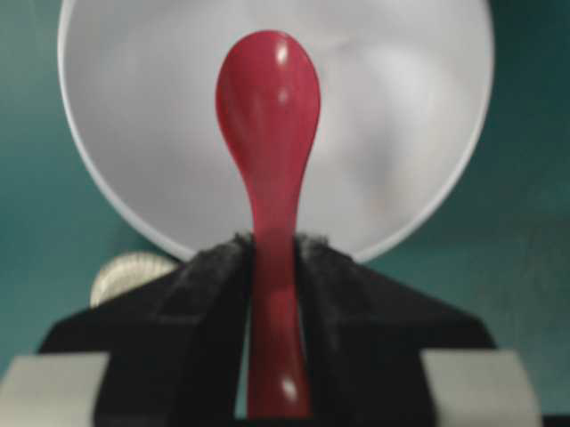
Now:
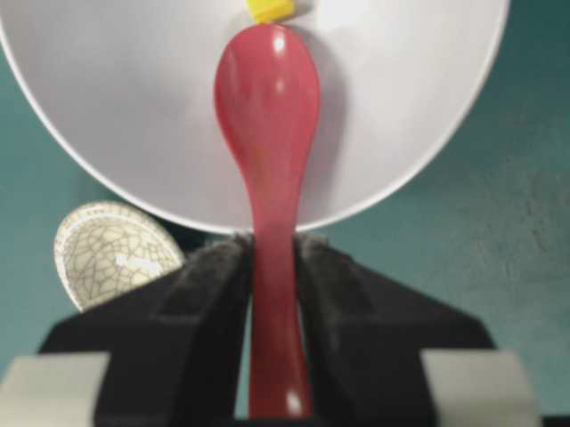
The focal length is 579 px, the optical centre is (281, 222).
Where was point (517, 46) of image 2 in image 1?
[509, 118]
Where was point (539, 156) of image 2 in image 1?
[533, 214]
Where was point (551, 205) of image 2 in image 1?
[547, 259]
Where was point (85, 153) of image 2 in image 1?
[133, 201]
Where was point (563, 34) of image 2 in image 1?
[548, 108]
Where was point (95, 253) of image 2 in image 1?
hidden
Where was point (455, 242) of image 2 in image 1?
[460, 294]
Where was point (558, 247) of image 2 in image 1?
[556, 299]
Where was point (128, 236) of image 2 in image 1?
hidden
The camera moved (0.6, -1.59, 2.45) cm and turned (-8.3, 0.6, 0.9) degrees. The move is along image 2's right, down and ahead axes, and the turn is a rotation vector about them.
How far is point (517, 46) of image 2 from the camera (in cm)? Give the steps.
Same point in image 1: (509, 118)
Lens distortion: small
Corrected for the turn = (509, 118) rotated by (8.3, -0.6, -0.9) degrees = (508, 25)
Disparity in y = 25 − 46 = -21 px
Pixels from centre = 25 − 222 = -197 px
Depth = (focal length × move down − pixels from centre × move ahead) / disparity = (579 × (-1.59) − (-197) × 2.45) / (-21) = (-920.61 − (-482.65)) / (-21) = -437.96 / (-21) = 20.9 cm
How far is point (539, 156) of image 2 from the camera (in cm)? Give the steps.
Same point in image 1: (533, 214)
Lens distortion: small
Corrected for the turn = (533, 214) rotated by (8.3, -0.6, -0.9) degrees = (528, 126)
Disparity in y = 126 − 156 = -30 px
Pixels from centre = 126 − 222 = -96 px
Depth = (focal length × move down − pixels from centre × move ahead) / disparity = (579 × (-1.59) − (-96) × 2.45) / (-30) = (-920.61 − (-235.2)) / (-30) = -685.41 / (-30) = 22.8 cm
